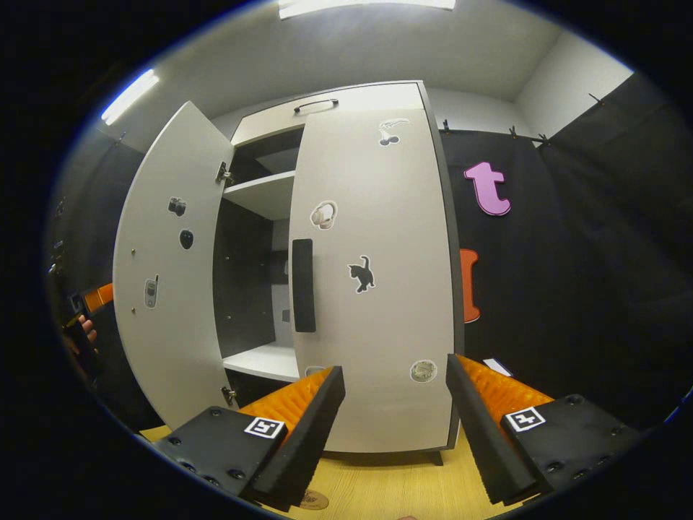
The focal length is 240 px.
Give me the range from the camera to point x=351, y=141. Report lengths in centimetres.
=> 40.9 centimetres
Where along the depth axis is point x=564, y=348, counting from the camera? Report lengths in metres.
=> 0.582 metres
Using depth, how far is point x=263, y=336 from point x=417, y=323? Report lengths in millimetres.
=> 535 millimetres
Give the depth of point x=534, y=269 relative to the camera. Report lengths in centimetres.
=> 68.9 centimetres
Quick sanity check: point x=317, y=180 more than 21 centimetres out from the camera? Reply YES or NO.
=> YES
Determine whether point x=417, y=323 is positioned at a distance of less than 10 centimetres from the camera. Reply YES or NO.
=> NO
